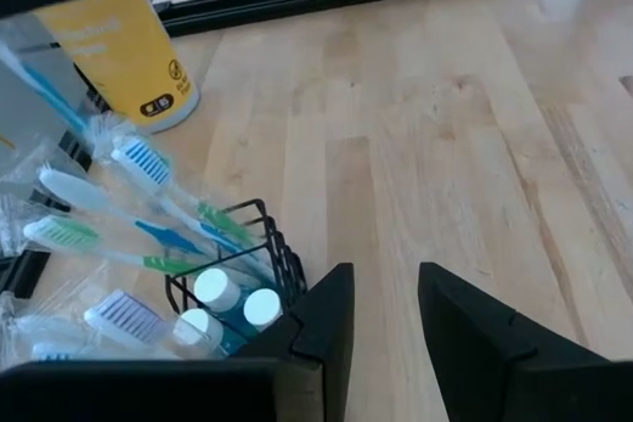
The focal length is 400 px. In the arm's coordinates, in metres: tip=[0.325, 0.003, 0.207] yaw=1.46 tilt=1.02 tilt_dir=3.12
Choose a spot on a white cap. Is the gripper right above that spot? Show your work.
White cap: at (261, 305)
Spot straight below the gripper: (409, 419)
Offset right in the image ≈ -0.078 m
Offset up in the image ≈ 0.045 m
Image right, in the arm's axes = (cos(yaw), sin(yaw)) = (cos(1.46), sin(1.46)) = (0.111, 0.994)
Image up, in the arm's axes = (-sin(yaw), cos(yaw)) = (-0.994, 0.111)
Move = offset right × image right + offset up × image up = -0.078 × (0.111, 0.994) + 0.045 × (-0.994, 0.111) = (-0.053, -0.073) m
Goal = tip + move = (0.325, 0.003) + (-0.053, -0.073) = (0.272, -0.070) m
Length of the move = √((-0.053)² + (-0.073)²) = 0.090 m
Lined up (within 0.02 m)? 0.090 ≥ 0.02, so no
